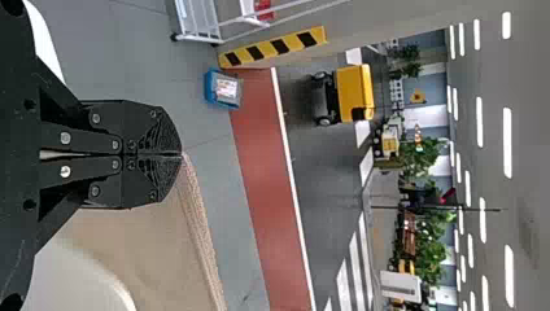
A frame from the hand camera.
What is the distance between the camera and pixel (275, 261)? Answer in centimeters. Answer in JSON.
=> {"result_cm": 264.6}
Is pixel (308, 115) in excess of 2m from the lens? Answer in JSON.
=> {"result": true}
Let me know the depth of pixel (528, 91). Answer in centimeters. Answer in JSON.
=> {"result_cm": 410.3}
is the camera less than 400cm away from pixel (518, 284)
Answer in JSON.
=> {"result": false}
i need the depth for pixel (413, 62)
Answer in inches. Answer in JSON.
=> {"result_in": 498.5}
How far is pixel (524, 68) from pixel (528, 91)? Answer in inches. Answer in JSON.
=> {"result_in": 14.9}
